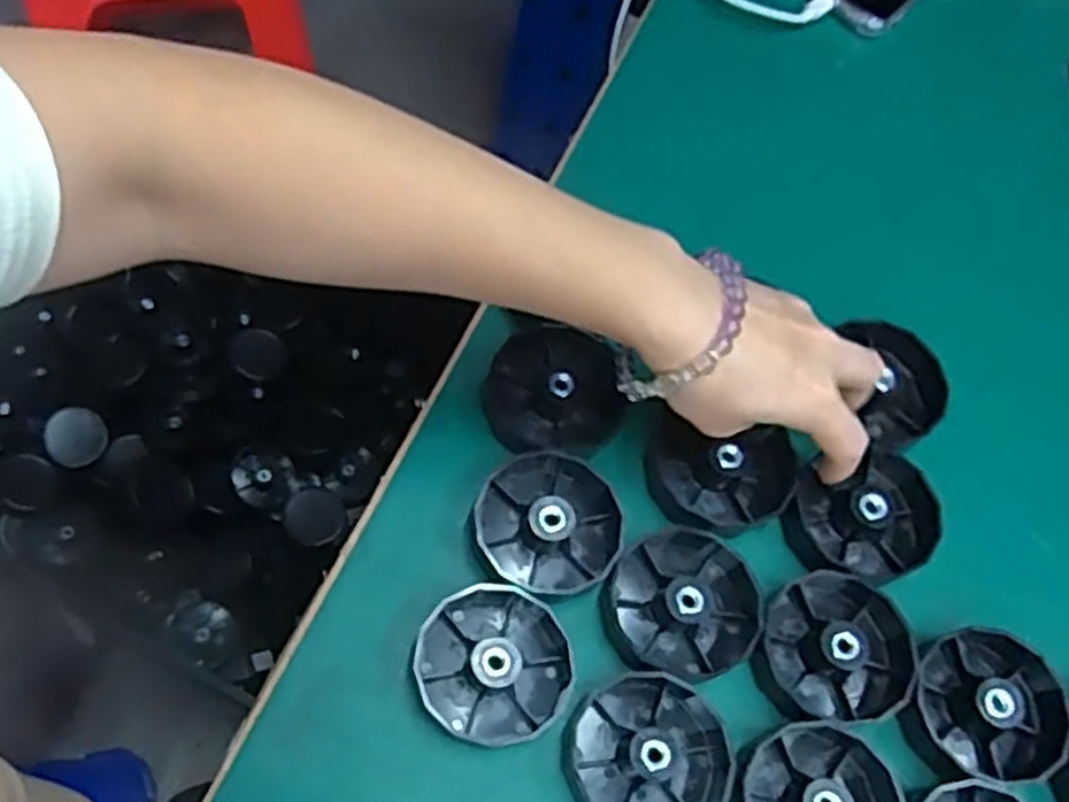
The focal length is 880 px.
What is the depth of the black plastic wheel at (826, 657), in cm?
39.2
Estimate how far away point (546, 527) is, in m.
0.396
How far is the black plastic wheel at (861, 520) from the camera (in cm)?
41.5
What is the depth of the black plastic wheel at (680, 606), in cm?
39.6
